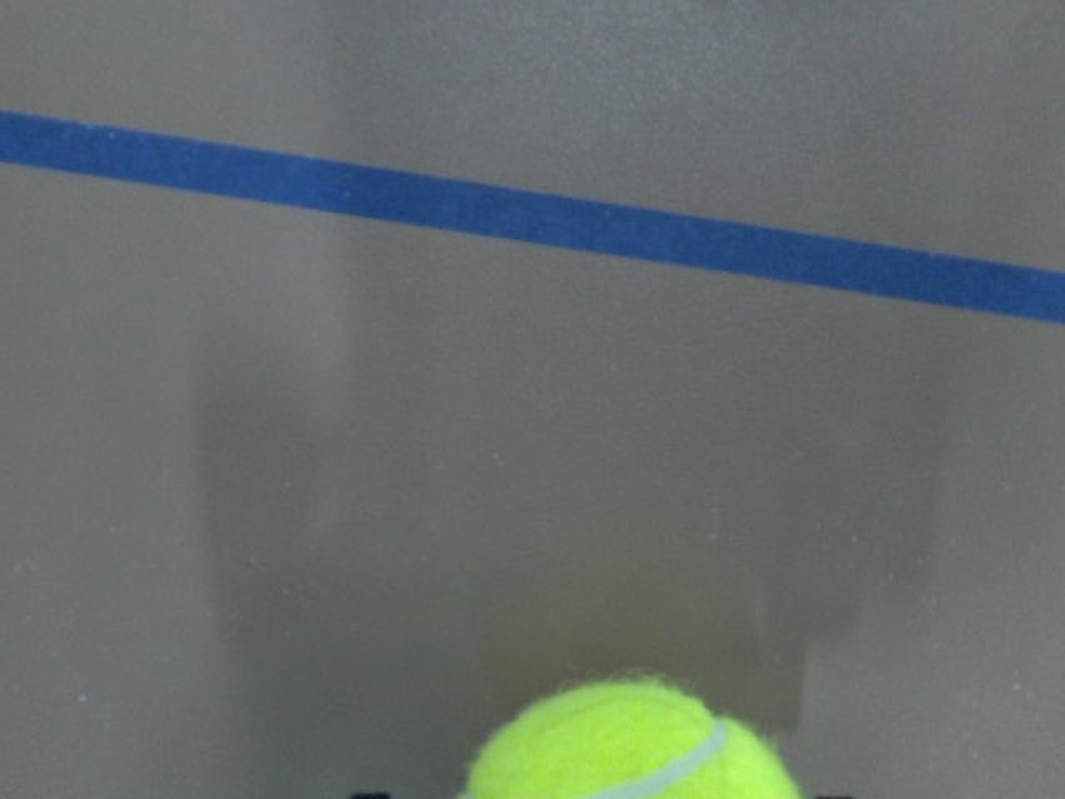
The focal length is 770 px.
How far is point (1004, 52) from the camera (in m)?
0.149
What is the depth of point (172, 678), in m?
0.167
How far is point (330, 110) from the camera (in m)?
0.152
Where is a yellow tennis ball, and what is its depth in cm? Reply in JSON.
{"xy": [623, 739], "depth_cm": 12.5}
